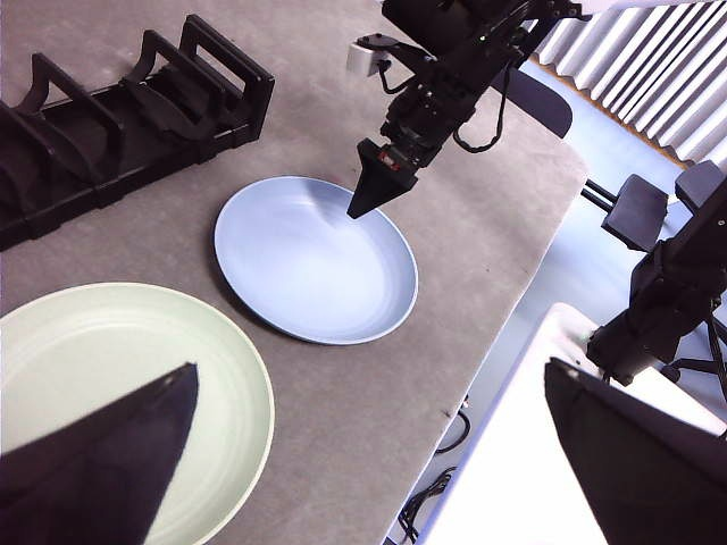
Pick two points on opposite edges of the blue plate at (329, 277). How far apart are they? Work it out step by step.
Physical size ≈ 20.1 cm
Edge pixels: (227, 202), (403, 320)
Size in the image = √((403 − 227)² + (320 − 202)²) = 212 px
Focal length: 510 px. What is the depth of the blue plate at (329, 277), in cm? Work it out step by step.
Depth = focal length × physical size ÷ size in the image = 510 × 20.1 ÷ 212 = 48.4 cm
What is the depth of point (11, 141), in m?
0.43
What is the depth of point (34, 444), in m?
0.07
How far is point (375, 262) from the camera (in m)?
0.54
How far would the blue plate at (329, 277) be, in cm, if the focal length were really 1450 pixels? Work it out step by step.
Depth = focal length × physical size ÷ size in the image = 1450 × 20.1 ÷ 212 = 137.5 cm
